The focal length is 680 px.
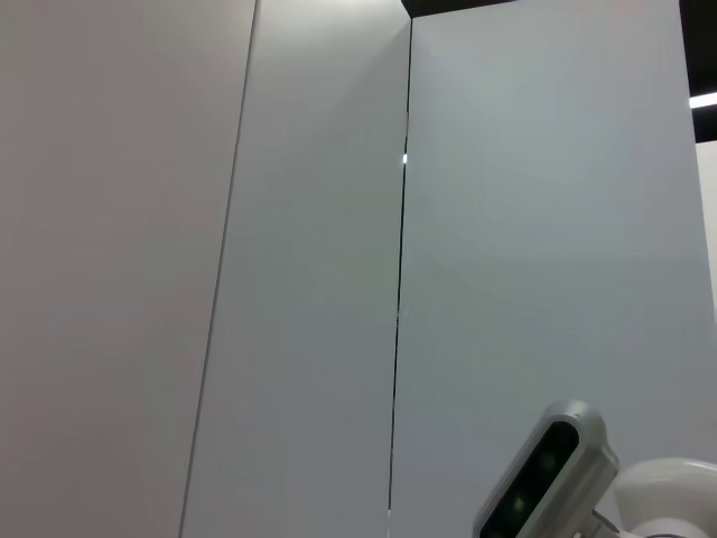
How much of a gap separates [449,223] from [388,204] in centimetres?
9.5

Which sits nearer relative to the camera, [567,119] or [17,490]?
[17,490]

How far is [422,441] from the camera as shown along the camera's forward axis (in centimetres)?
88.3

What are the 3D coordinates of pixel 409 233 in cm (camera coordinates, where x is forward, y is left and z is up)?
(99.0, -8.5, 5.6)

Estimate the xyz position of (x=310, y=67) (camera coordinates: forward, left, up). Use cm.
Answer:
(78.0, 4.6, 23.3)

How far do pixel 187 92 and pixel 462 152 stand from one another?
0.534 m

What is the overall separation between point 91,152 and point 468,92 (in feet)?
2.305

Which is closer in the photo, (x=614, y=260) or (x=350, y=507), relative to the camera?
(x=350, y=507)

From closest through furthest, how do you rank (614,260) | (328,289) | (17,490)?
1. (17,490)
2. (328,289)
3. (614,260)

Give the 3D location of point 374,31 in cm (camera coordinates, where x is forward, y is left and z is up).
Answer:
(97.4, -3.4, 34.1)

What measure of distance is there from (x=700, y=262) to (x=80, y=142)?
0.730 m

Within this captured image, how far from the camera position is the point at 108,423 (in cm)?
45.6

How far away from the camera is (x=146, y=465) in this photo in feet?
1.587

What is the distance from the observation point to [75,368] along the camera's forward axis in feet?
1.428

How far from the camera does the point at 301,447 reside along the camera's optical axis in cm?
68.3

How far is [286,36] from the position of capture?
733 millimetres

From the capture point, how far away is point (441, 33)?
109.4 centimetres

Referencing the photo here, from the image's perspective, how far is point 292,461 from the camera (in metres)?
0.665

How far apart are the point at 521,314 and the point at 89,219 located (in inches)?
23.69

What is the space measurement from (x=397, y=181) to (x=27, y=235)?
0.650 m

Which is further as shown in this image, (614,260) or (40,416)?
(614,260)

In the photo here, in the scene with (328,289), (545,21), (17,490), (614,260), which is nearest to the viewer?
(17,490)

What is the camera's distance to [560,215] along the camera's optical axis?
92.7 centimetres
